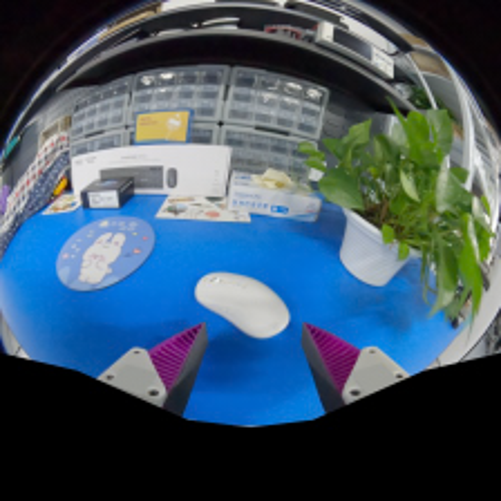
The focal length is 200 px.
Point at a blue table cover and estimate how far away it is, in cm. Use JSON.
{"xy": [242, 379], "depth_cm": 16.3}
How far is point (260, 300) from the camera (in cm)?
21.8
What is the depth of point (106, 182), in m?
0.390
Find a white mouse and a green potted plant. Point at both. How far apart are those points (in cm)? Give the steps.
White mouse: pixel (247, 303), depth ≈ 21.4 cm
Green potted plant: pixel (399, 195), depth ≈ 22.0 cm
Offset across the image ≈ 26.6 cm
Depth offset = 22.0 - 21.4 = 0.6 cm
Distance = √(offset across the image² + depth offset²) = √(26.6² + 0.6²) = 26.6 cm
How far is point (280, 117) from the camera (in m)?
0.440
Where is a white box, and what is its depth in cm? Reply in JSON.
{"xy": [244, 193], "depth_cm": 42.2}
